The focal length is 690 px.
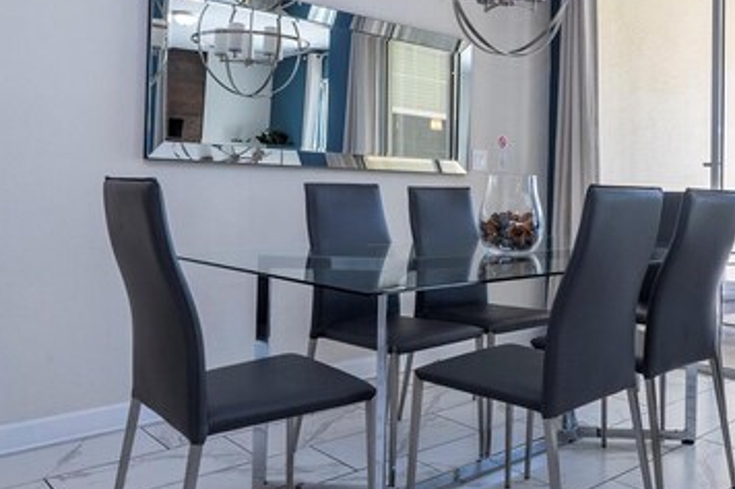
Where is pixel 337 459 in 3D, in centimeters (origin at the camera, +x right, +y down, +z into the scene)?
(-9, 74, 251)

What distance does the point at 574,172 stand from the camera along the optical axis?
402 cm

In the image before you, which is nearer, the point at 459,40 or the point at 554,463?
the point at 554,463

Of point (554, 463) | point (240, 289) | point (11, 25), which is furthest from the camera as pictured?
point (240, 289)

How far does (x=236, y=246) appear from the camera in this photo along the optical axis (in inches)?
120

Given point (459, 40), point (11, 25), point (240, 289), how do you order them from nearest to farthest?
1. point (11, 25)
2. point (240, 289)
3. point (459, 40)

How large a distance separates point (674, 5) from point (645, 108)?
2.03 feet

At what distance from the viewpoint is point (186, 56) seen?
2.87 meters

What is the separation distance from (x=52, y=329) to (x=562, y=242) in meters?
2.01

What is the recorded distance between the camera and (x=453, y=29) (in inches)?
149

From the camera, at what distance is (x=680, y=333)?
2015mm

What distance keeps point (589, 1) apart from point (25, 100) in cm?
302

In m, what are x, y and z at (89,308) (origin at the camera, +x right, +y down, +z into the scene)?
(-1.03, 0.23, 2.78)

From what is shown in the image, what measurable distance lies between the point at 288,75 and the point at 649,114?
7.16ft

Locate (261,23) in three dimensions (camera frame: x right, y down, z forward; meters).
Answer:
(-0.46, -0.98, 3.04)

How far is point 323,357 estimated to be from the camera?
11.2 feet

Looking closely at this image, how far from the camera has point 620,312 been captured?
5.73ft

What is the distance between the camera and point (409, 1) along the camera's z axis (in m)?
3.56

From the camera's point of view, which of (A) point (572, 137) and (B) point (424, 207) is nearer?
(B) point (424, 207)

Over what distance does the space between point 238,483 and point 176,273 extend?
108 centimetres

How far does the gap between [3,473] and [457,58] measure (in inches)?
109

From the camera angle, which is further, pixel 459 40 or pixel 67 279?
pixel 459 40

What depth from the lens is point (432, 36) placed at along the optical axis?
12.0ft
